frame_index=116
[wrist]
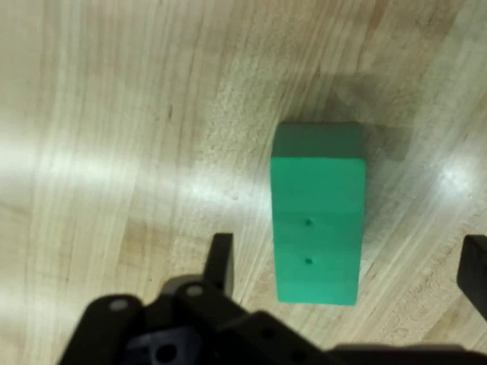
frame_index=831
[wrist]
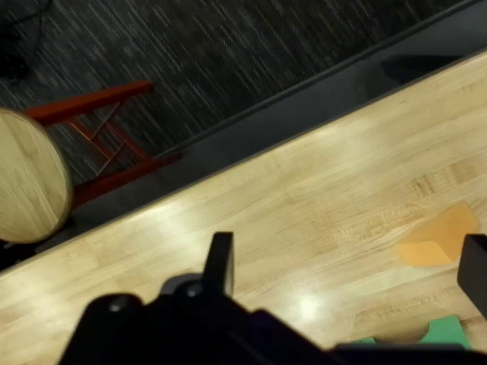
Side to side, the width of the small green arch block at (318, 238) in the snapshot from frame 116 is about 1.5 inches.
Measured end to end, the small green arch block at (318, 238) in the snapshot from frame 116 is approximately 3.2 inches.
